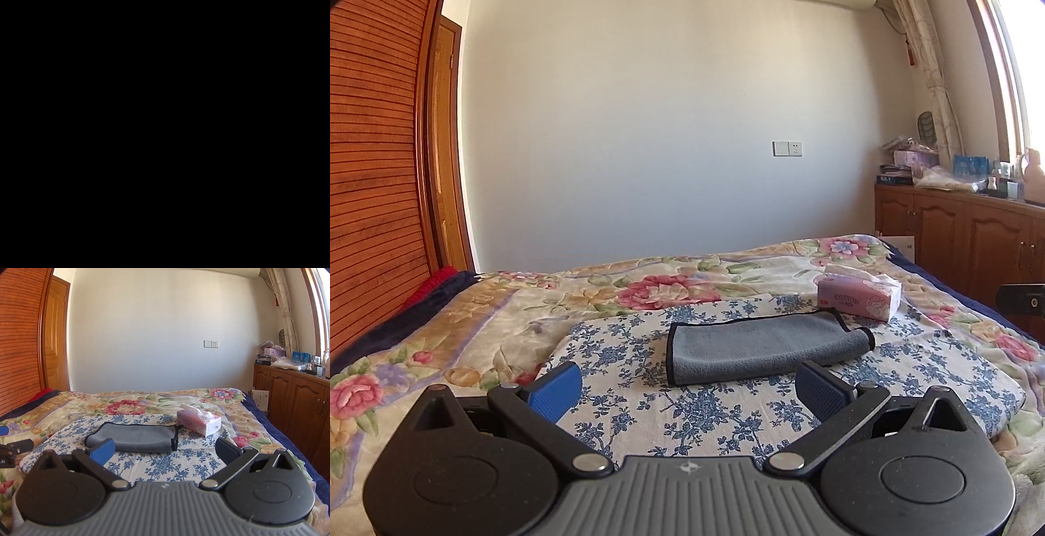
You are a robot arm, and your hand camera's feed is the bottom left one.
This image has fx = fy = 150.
Input: How long is the pink tissue box at pixel <199, 423>, measured along its longest visible side in metres?
Output: 0.177
Input: How far away from the viewer does the pink tissue box at pixel <199, 423> sit in metres?
Output: 0.515
